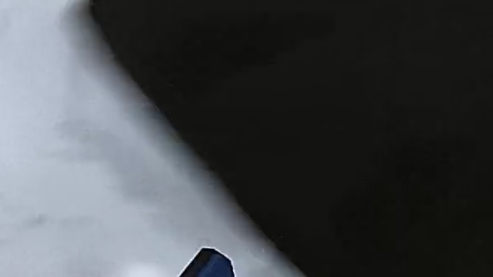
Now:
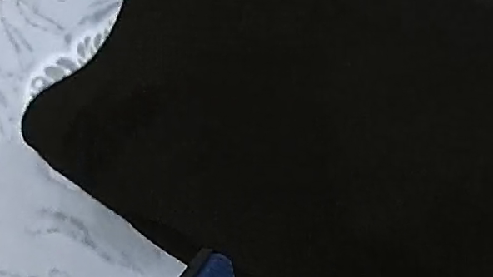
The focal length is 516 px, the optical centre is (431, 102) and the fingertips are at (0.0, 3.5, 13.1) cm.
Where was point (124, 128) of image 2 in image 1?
[235, 51]
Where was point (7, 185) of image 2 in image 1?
[22, 66]
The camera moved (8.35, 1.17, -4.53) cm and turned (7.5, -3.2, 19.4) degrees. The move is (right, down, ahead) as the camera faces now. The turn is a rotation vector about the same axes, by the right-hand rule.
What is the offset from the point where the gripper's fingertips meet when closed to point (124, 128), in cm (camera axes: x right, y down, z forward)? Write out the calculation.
Same point in image 1: (235, 51)
Lens distortion: too large to triangulate
Depth by eye ≈ 19.8 cm
Right of the camera ≈ -13.5 cm
Down from the camera ≈ 1.2 cm
Offset = (right, down, depth) − fingertips = (-13.5, 1.2, 19.8) − (0.0, 3.5, 13.1) = (-13.5, -2.3, 6.7) cm
Is that point where the fingertips would close? no
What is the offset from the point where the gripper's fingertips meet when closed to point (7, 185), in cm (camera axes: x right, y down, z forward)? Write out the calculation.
Same point in image 1: (22, 66)
Lens distortion: too large to triangulate
Depth by eye ≈ 19.0 cm
Right of the camera ≈ -21.3 cm
Down from the camera ≈ 4.2 cm
Offset = (right, down, depth) − fingertips = (-21.3, 4.2, 19.0) − (0.0, 3.5, 13.1) = (-21.3, 0.7, 5.9) cm
Is that point where the fingertips would close? no
